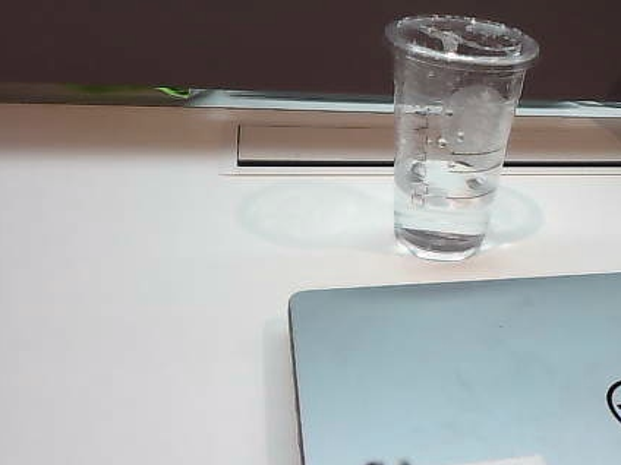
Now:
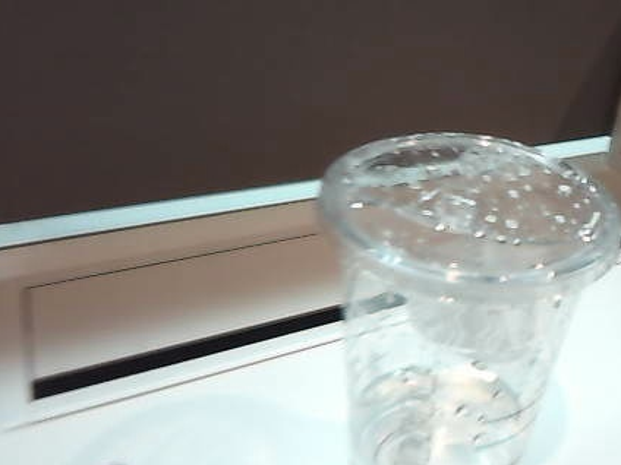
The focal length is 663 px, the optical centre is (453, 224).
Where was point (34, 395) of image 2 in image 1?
[237, 165]
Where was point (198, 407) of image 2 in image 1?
[323, 185]
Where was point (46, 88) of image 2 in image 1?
[269, 6]
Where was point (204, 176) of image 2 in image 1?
[351, 81]
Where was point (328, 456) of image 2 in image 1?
[388, 215]
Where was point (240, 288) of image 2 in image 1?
[360, 144]
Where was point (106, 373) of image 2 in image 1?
[276, 164]
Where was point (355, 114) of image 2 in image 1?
hidden
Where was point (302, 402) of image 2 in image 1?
[381, 194]
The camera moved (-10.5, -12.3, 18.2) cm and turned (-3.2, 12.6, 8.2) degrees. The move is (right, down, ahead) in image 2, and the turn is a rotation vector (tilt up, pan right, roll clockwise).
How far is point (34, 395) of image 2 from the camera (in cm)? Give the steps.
Match in image 1: (237, 165)
Lens distortion: small
With the camera's turn undone = (237, 165) rotated by (3.2, -12.6, -8.2) degrees = (49, 165)
Disparity in y = 165 − 395 = -230 px
Pixels from centre = 165 − 224 = -59 px
Depth = (focal length × move down − pixels from centre × move ahead) ÷ disparity = (663 × (-12.3) − (-59) × 18.2) ÷ (-230) = (-8154.9 − (-1073.8)) ÷ (-230) = -7081.1 ÷ (-230) = 30.8 cm
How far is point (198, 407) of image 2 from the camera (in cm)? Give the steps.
Match in image 1: (323, 185)
Lens distortion: small
With the camera's turn undone = (323, 185) rotated by (3.2, -12.6, -8.2) degrees = (154, 175)
Disparity in y = 175 − 407 = -232 px
Pixels from centre = 175 − 224 = -49 px
Depth = (focal length × move down − pixels from centre × move ahead) ÷ disparity = (663 × (-12.3) − (-49) × 18.2) ÷ (-232) = (-8154.9 − (-891.8)) ÷ (-232) = -7263.1 ÷ (-232) = 31.3 cm
